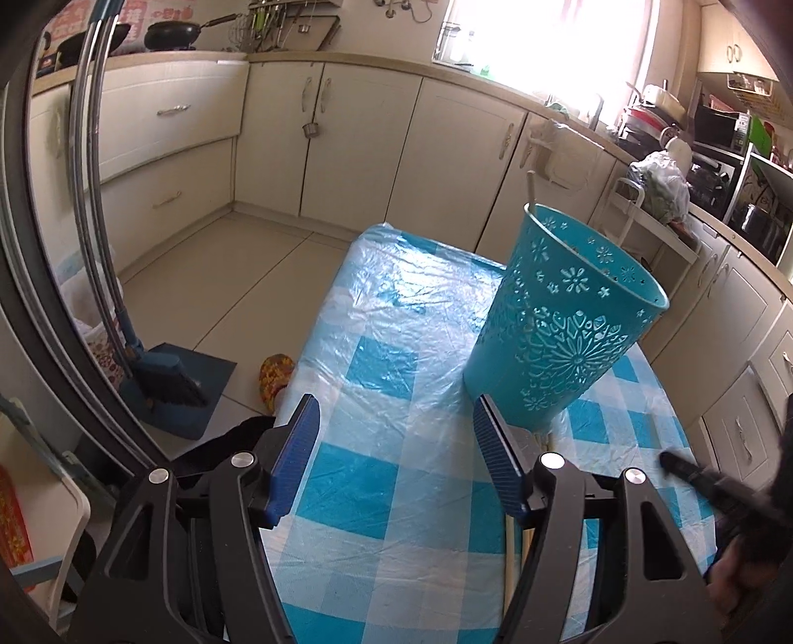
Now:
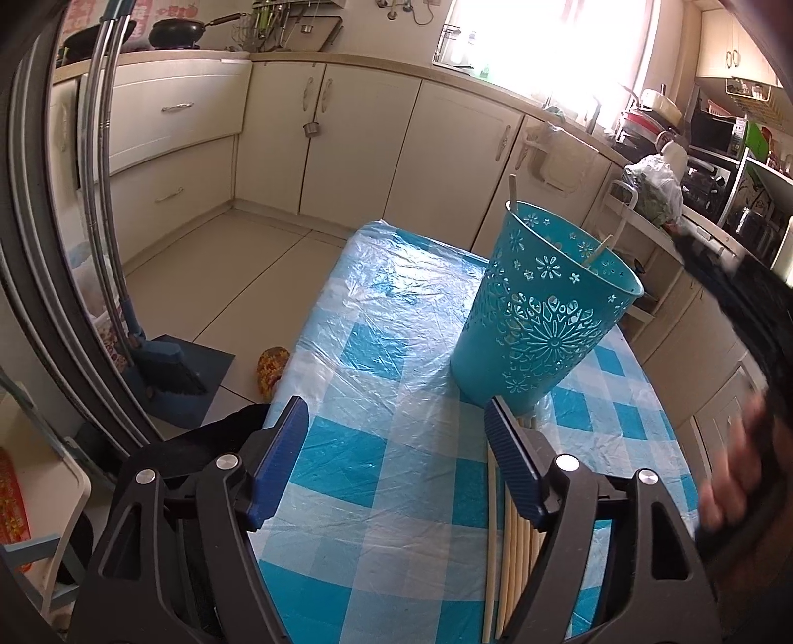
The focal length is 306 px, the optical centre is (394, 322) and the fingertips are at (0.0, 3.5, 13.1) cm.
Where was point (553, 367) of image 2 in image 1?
[575, 384]
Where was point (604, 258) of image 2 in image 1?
[624, 264]
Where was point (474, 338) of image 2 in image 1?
[490, 353]
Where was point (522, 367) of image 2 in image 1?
[542, 385]
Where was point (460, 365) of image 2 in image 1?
[474, 380]
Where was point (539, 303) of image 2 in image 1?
[564, 318]
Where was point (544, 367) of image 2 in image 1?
[566, 385]
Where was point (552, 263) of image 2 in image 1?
[580, 276]
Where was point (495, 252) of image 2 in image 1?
[513, 261]
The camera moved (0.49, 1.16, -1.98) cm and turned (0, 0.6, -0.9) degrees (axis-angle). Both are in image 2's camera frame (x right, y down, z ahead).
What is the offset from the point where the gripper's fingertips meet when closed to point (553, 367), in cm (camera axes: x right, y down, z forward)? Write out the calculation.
In image 1: (575, 384)
Lens distortion: too large to triangulate
Depth by eye: about 20.8 cm
Right of the camera: about 12.1 cm
Down from the camera: about 3.5 cm
From the fingertips = (right, down, depth) - fingertips = (12.1, 3.5, 20.8) - (0.0, 3.5, 13.1) = (12.1, 0.0, 7.7) cm
Between the fingers? no
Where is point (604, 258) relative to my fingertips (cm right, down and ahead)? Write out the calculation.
In image 1: (624, 264)
Lens distortion: too large to triangulate
Depth by eye: about 23.1 cm
Right of the camera: about 19.6 cm
Down from the camera: about -5.9 cm
From the fingertips = (right, down, depth) - fingertips = (19.6, -5.9, 23.1) - (0.0, 3.5, 13.1) = (19.6, -9.4, 10.0) cm
Between the fingers? no
